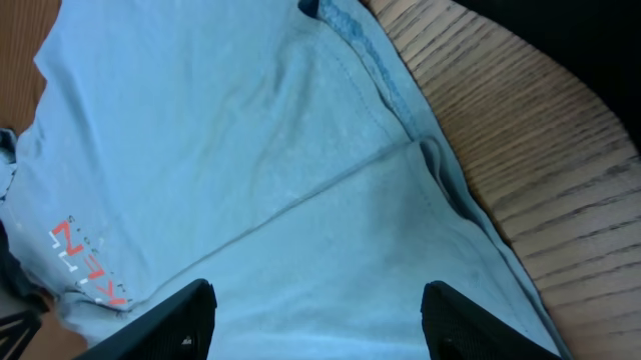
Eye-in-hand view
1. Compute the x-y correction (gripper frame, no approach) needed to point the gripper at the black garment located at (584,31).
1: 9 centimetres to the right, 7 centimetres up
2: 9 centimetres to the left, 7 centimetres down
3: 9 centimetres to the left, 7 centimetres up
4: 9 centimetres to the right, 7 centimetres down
1
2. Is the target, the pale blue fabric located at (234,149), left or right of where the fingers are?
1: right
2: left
2
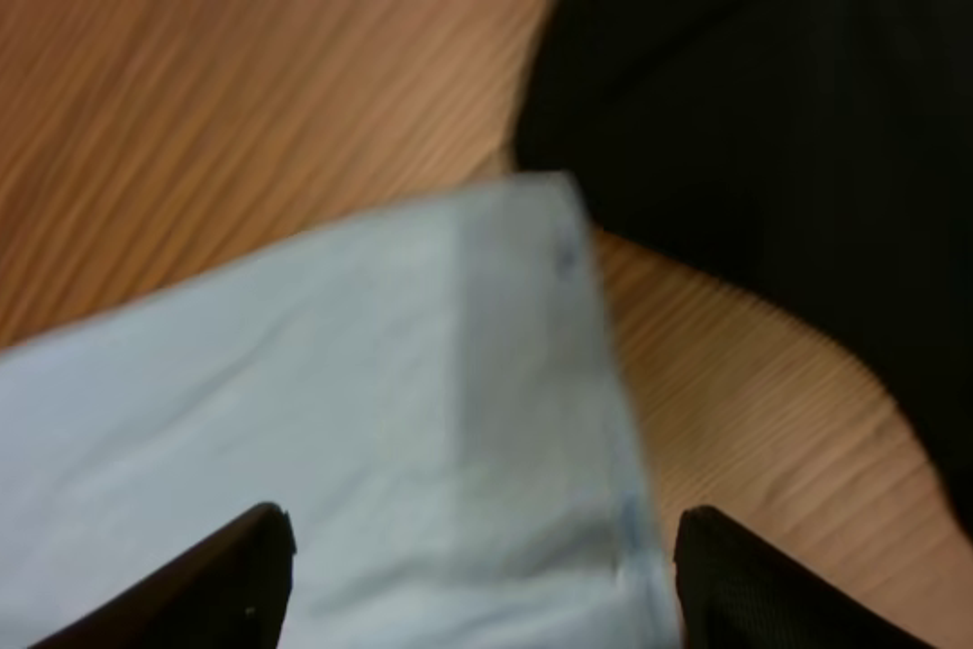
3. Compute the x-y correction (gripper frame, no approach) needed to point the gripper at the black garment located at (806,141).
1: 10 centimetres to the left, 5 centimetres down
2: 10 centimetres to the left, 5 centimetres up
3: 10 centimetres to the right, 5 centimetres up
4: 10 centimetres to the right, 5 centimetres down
3
